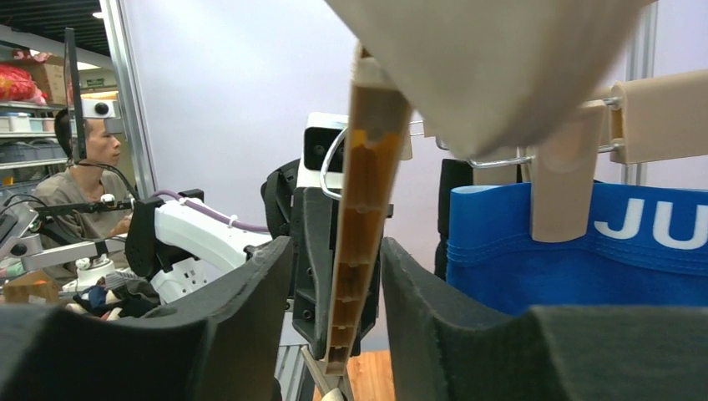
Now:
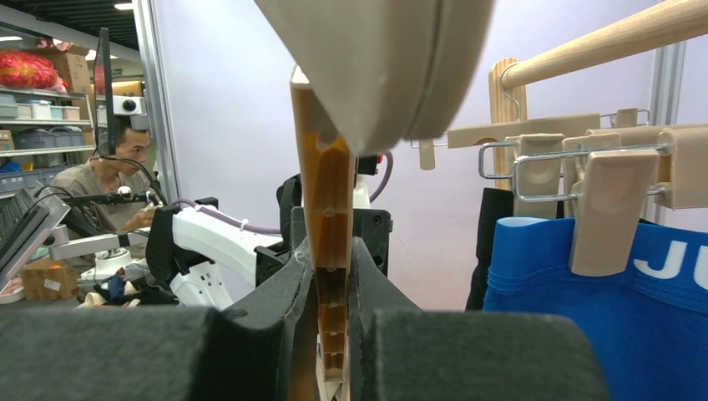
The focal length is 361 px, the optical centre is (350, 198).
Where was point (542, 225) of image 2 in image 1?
[497, 190]
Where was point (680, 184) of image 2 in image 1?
[633, 138]
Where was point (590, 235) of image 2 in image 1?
[547, 197]
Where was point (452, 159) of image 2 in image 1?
[430, 150]
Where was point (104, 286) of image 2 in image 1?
[85, 296]
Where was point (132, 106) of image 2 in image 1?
[104, 109]
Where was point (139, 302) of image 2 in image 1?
[120, 310]
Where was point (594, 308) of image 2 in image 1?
[556, 276]
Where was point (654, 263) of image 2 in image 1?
[614, 224]
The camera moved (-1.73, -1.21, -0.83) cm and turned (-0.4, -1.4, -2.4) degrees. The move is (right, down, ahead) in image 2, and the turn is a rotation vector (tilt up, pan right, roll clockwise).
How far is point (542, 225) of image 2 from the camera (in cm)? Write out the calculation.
Same point in image 1: (497, 190)
Lens distortion: small
Corrected for the turn = (497, 190) rotated by (0.4, 1.4, 2.4) degrees = (508, 194)
Parallax in x = 508 - 542 = -34 px
Pixels from centre = 508 - 350 = 158 px
Depth = (focal length · move right - pixels from centre · move ahead) / parallax = (361 · (-1.73) - 158 · (-0.83)) / (-34) = (-624.53 - (-131.14)) / (-34) = -493.39 / (-34) = 14.5 cm
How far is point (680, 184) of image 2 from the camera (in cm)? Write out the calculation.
Same point in image 1: (633, 138)
Lens distortion: small
Corrected for the turn = (633, 138) rotated by (0.4, 1.4, 2.4) degrees = (650, 147)
Parallax in y = 147 - 184 = -37 px
Pixels from centre = 147 - 198 = -51 px
Depth = (focal length · move down - pixels from centre · move ahead) / parallax = (361 · (-1.21) - (-51) · (-0.83)) / (-37) = (-436.81 - 42.33) / (-37) = -479.14 / (-37) = 12.9 cm
